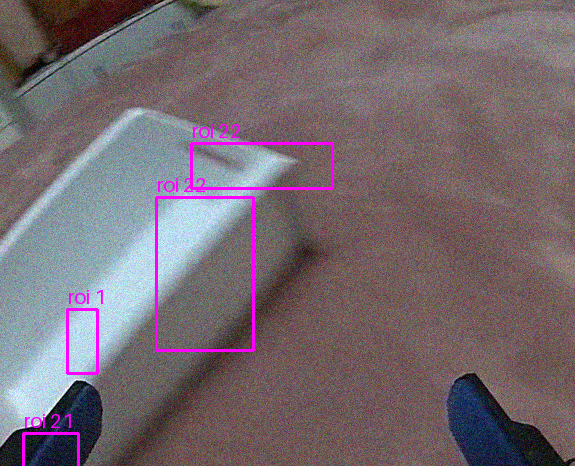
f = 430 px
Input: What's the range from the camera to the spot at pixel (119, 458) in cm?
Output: Approximately 25.4 centimetres
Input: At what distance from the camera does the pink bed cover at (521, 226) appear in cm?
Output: Approximately 27.0 centimetres
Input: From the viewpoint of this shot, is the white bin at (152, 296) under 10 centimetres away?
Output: No
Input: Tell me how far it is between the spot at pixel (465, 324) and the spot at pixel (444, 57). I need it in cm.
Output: Approximately 33.1 centimetres
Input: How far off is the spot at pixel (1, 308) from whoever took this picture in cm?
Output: Approximately 30.5 centimetres
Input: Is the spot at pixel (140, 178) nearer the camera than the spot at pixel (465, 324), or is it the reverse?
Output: The spot at pixel (465, 324)
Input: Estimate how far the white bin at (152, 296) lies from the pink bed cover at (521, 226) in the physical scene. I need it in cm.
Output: Approximately 24.5 centimetres
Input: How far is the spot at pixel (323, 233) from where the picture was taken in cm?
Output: Approximately 33.0 centimetres
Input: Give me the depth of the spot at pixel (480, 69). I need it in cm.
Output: Approximately 40.8 centimetres
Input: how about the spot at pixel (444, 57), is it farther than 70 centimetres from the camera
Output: No
